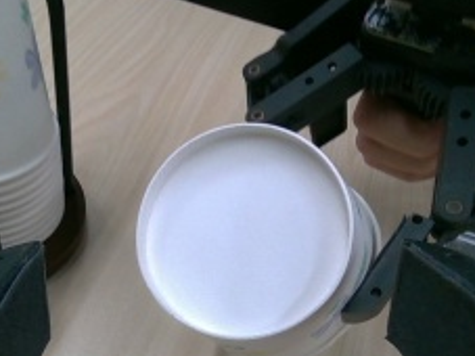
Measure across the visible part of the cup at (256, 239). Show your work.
True size ≈ 5.3 cm
Edge pixels: (203, 331), (312, 145)
Size in pixels = sqrt((312 - 203)^2 + (331 - 145)^2) = 216 px
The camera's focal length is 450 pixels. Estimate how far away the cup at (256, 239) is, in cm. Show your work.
Distance from the camera = focal length * true size / size in pixels = 450 * 5.3 / 216 = 11.0 cm
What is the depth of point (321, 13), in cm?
17.8
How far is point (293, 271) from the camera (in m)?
0.110
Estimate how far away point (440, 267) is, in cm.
7.7
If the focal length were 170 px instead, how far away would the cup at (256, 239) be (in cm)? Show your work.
Distance from the camera = focal length * true size / size in pixels = 170 * 5.3 / 216 = 4.2 cm
